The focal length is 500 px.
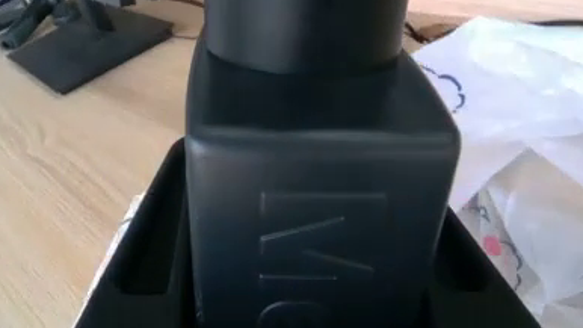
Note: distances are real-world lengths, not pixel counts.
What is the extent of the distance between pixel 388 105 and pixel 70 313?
0.991 ft

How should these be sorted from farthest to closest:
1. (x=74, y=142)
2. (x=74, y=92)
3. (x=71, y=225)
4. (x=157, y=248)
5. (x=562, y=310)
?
(x=74, y=92)
(x=74, y=142)
(x=71, y=225)
(x=562, y=310)
(x=157, y=248)

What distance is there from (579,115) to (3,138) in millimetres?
518

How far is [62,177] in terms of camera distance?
0.428 m

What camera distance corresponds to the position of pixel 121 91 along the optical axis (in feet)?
1.754

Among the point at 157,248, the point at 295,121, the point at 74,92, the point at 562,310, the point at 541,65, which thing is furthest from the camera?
the point at 74,92

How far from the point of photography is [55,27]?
747mm

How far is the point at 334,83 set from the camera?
71 mm

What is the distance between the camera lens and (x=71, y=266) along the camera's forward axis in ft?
1.109

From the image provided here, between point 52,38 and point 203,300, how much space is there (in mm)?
733

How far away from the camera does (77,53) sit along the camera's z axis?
0.626 m

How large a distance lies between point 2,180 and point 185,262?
438mm

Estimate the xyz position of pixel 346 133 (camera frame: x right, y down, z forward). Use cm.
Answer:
(0.7, -0.4, 6.3)

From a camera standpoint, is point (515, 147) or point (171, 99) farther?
point (171, 99)

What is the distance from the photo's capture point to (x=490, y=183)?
0.291 meters

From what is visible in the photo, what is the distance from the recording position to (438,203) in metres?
0.068

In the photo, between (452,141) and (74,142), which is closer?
(452,141)

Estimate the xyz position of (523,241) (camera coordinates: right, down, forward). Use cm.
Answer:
(12.3, 4.1, 27.6)

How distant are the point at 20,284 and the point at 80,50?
1.272 feet

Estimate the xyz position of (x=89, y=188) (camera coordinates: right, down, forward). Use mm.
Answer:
(-170, 21, 407)

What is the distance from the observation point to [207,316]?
0.076 m

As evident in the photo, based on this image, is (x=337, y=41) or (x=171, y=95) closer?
(x=337, y=41)
